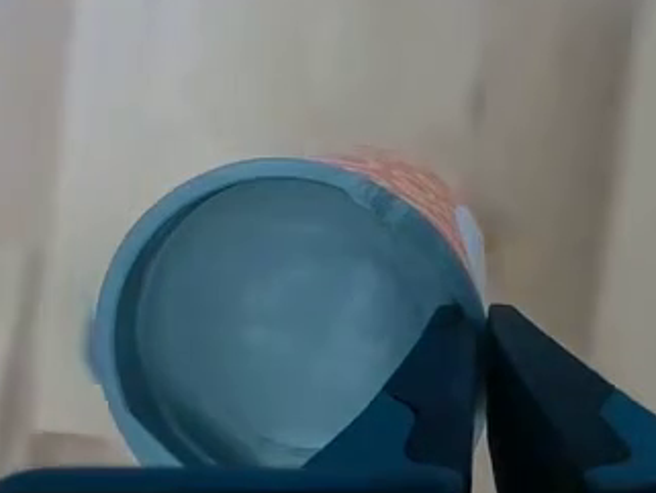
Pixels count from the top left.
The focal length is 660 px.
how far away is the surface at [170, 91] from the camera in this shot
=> Roughly 39 cm.
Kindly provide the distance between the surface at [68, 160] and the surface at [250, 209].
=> Approximately 31 cm.
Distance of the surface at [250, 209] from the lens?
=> About 13 cm from the camera.
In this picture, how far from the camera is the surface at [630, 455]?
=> 6 cm.
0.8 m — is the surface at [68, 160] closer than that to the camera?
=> yep
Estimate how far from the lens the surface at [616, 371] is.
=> It's 24 cm away.
